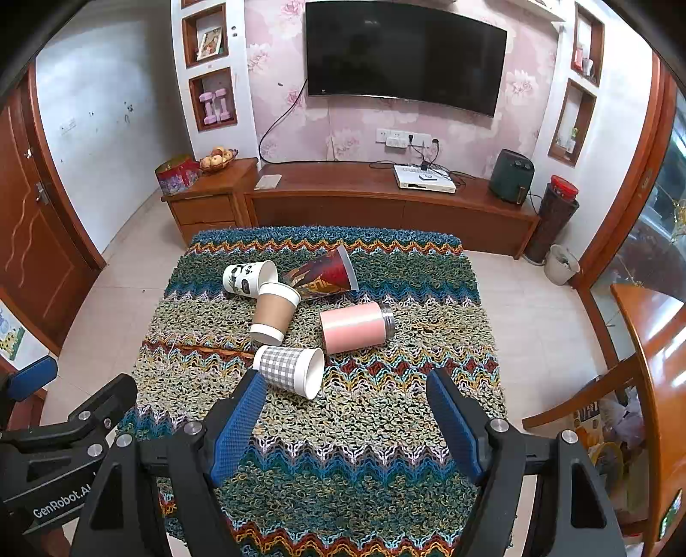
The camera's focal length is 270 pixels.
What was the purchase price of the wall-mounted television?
The price of the television cannot be determined from the photo.
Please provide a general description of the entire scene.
The photo shows a living room in which several cups and a pink cylindrical container lie on a multicoloured patterned textile, with black and blue gripper jaws in the foreground. Behind them, a television is mounted on a pink floral wall above a long brown cabinet. A wooden door stands on the left, and part of a wooden table is visible on the right.
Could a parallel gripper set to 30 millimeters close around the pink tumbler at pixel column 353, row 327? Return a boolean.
False
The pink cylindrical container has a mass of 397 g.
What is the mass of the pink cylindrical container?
The pink cylindrical container has a mass of 397 g.
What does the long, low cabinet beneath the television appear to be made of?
Brown wood
